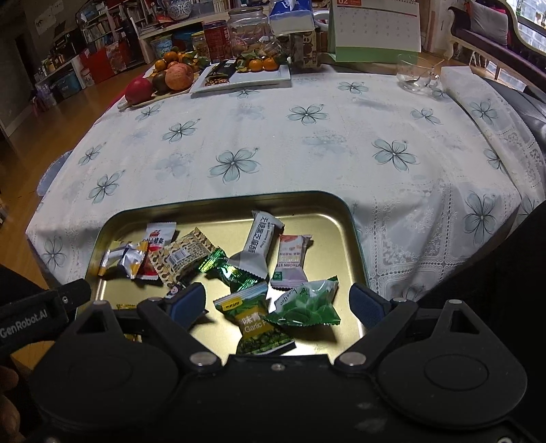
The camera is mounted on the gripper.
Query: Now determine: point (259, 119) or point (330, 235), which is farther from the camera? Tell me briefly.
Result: Point (259, 119) sits farther back.
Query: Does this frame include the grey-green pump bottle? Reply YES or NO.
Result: NO
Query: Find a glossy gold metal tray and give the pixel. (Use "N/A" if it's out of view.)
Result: (355, 239)
